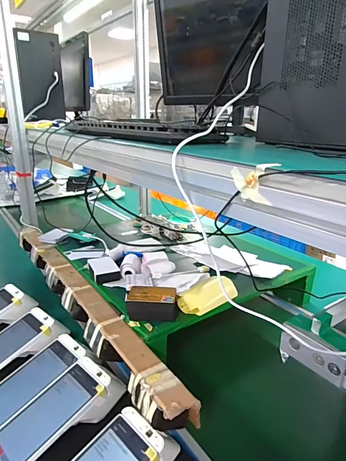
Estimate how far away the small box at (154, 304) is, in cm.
61.3
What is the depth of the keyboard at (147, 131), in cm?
64.3
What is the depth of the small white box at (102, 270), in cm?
74.7
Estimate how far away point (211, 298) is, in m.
0.637
